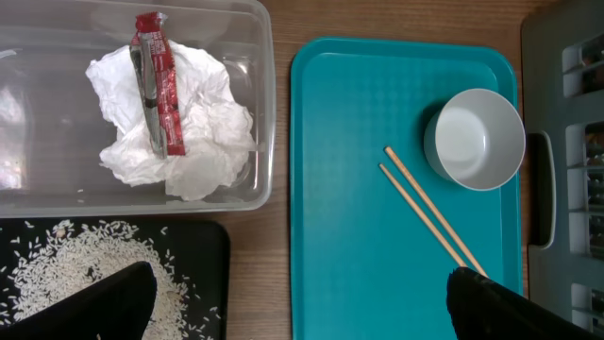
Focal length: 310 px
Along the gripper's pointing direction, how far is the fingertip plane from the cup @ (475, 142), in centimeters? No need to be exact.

roughly 31 cm

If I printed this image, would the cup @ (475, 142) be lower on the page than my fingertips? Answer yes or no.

no

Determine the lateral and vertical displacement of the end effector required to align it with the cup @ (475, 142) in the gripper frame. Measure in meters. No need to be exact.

right: 0.23 m; down: 0.07 m

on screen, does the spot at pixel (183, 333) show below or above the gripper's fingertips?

below

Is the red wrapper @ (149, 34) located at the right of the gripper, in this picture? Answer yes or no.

no

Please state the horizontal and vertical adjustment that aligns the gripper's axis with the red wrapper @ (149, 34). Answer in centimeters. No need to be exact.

left: 12 cm; up: 6 cm

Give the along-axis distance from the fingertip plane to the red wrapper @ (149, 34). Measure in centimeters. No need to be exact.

roughly 20 cm

